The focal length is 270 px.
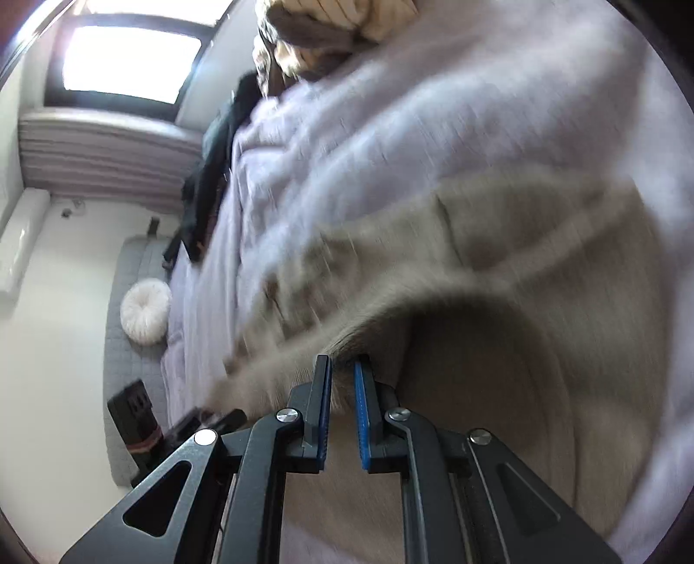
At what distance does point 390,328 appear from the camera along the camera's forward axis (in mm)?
124

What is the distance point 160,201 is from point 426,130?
92.01 inches

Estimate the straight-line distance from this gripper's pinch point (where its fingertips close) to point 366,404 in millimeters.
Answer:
47

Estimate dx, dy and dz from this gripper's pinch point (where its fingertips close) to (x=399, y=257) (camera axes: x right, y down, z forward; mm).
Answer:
(33, -59, 20)

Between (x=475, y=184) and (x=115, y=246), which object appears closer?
(x=475, y=184)

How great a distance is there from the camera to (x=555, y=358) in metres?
0.075

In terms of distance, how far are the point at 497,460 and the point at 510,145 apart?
131 mm

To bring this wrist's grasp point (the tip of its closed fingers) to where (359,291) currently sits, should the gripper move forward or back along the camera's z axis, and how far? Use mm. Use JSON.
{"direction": "forward", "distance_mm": 45}

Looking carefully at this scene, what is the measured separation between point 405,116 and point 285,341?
21.5 centimetres

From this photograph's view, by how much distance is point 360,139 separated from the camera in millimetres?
187

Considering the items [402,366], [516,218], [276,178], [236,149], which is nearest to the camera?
[516,218]

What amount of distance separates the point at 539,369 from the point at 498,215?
69 millimetres

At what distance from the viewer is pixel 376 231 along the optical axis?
16.4 cm

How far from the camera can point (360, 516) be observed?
0.151 meters

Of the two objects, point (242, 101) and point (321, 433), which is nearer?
point (321, 433)

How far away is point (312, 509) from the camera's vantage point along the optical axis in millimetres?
191

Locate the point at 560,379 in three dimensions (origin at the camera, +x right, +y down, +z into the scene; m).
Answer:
(0.083, 0.031, 0.072)

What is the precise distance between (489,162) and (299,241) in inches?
6.84

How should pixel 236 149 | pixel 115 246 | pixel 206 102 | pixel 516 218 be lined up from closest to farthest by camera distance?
pixel 516 218, pixel 236 149, pixel 206 102, pixel 115 246

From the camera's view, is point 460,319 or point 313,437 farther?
point 460,319

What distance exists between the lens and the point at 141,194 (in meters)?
1.613

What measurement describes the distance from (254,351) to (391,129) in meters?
0.277

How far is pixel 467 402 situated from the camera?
10.4cm

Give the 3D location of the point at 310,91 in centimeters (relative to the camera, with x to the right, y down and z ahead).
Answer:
(-4.2, -29.0, 29.4)

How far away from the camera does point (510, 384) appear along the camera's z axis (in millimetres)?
90

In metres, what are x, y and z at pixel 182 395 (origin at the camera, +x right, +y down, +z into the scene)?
(-0.629, 0.394, 0.883)

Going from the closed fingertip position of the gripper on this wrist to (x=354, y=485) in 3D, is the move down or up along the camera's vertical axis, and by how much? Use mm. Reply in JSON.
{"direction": "down", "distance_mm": 101}
